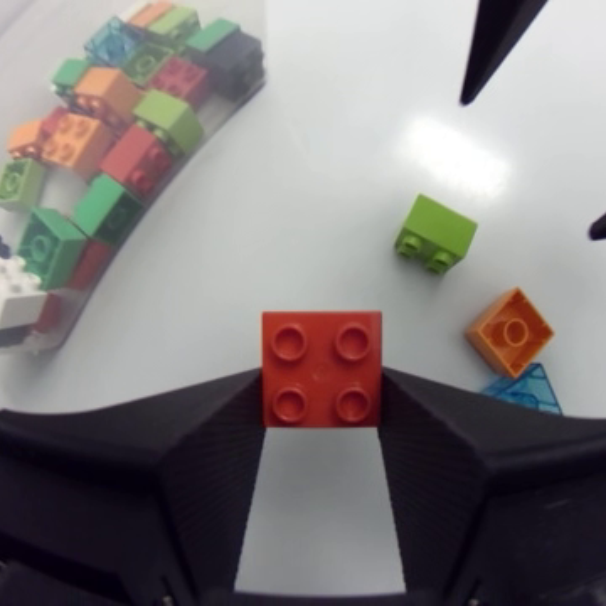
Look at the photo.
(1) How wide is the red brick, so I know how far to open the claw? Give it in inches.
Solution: 1.2
